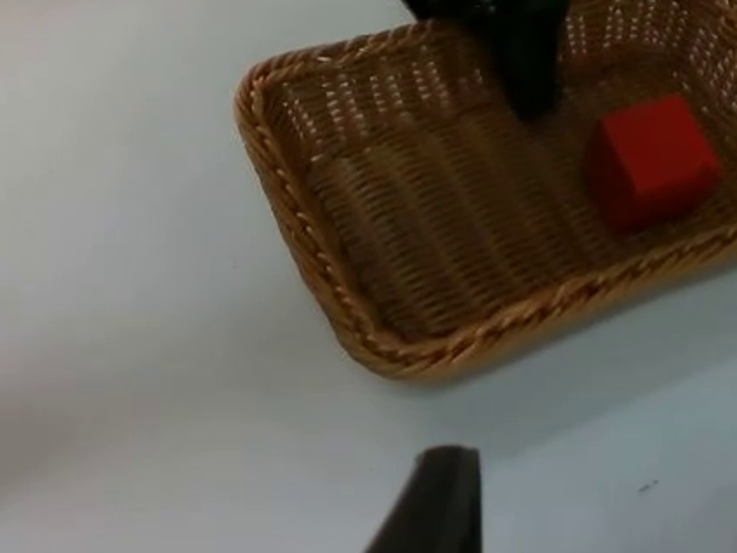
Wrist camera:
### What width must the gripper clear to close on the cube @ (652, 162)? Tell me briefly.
The cube @ (652, 162) measures 7.0 centimetres across.

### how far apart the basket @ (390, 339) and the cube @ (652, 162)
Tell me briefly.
The distance separating the basket @ (390, 339) and the cube @ (652, 162) is roughly 16.6 centimetres.

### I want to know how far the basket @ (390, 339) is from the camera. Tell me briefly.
The z-distance from the camera to the basket @ (390, 339) is 47.2 centimetres.

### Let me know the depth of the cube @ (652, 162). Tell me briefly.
The z-distance from the camera to the cube @ (652, 162) is 53.8 centimetres.

